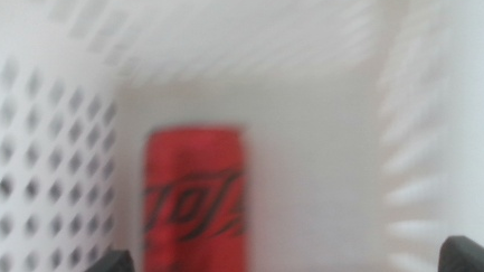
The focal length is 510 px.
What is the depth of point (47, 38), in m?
0.24
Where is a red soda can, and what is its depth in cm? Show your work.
Pixel: (193, 231)
Edges: (144, 240), (246, 240)
Span in the image = 246 - 144 = 102 px
Physical span ≈ 4.7 cm
Distance from the camera = focal length × physical span / span in the image = 510 × 4.7 / 102 = 23.5 cm
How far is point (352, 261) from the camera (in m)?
0.27
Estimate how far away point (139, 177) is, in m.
0.30
